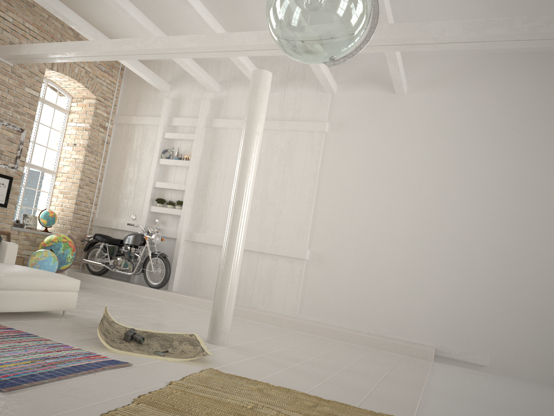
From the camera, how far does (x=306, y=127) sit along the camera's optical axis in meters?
8.93

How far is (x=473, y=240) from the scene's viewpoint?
25.9ft

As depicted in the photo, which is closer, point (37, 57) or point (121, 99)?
point (37, 57)

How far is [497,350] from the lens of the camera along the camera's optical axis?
24.8ft

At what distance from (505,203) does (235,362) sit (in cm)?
516

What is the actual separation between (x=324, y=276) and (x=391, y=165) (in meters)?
2.13

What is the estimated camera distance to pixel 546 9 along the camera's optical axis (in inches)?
273

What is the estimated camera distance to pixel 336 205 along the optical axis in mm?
8624

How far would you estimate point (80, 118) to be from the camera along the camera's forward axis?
386 inches

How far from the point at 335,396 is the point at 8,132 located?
677 cm

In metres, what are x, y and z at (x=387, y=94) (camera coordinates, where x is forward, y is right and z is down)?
(8.67, 1.83, -1.91)

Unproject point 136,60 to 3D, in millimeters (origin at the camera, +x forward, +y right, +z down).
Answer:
(8899, -2580, -2719)

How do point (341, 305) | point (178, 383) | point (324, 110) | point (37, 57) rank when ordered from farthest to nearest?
point (324, 110) > point (341, 305) > point (37, 57) > point (178, 383)

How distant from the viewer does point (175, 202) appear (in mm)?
9593

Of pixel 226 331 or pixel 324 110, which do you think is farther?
pixel 324 110

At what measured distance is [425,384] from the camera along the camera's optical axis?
18.0 ft

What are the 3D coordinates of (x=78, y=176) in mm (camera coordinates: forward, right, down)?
(9582, -3969, -640)

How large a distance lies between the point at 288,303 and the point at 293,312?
7.0 inches

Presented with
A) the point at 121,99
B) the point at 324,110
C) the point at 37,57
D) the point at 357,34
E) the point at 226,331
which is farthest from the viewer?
the point at 121,99

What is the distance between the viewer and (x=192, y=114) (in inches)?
386

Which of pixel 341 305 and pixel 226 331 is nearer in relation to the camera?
pixel 226 331

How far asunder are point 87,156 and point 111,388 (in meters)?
7.56

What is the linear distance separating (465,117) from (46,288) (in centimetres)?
664
